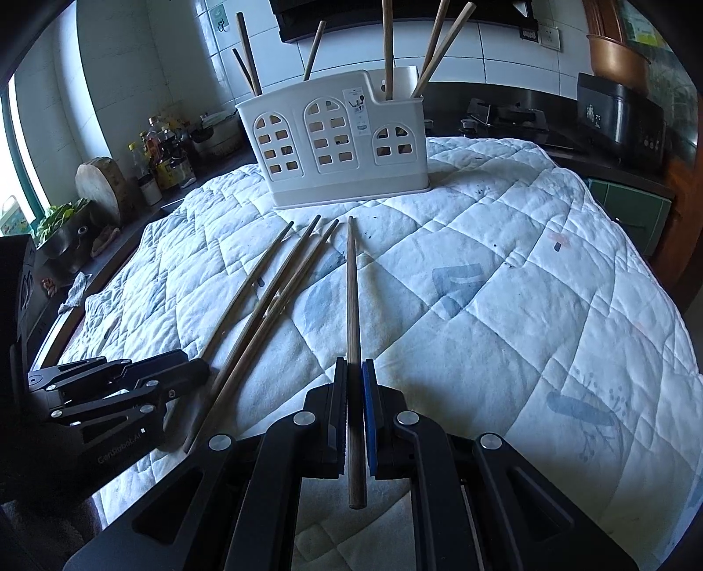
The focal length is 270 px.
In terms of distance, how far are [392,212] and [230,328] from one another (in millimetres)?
180

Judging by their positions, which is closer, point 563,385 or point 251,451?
point 251,451

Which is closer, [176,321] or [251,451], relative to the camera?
[251,451]

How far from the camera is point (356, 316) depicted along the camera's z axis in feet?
0.500

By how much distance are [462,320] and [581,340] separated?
83mm

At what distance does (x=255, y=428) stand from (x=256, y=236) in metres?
0.207

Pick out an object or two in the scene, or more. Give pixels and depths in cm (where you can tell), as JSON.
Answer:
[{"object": "stove", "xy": [505, 118], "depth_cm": 52.3}, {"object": "copper pot", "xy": [615, 55]}, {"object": "round wooden board", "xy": [98, 184]}]

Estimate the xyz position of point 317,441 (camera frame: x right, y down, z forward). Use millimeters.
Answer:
(-10, 42, 72)

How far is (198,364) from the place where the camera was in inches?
6.02

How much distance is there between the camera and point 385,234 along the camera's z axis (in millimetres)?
229

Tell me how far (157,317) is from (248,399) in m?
0.156

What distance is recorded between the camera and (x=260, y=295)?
0.205 m

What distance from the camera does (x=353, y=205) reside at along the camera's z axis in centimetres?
27.9

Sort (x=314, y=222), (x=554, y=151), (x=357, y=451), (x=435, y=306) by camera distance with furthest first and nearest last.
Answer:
(x=554, y=151), (x=314, y=222), (x=435, y=306), (x=357, y=451)

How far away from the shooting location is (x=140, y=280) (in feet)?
0.945

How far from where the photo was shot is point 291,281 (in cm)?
20.2

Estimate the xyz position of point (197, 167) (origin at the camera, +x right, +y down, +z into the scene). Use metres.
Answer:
(-0.582, -0.502, 0.820)

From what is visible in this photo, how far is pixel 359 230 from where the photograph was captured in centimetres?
24.1
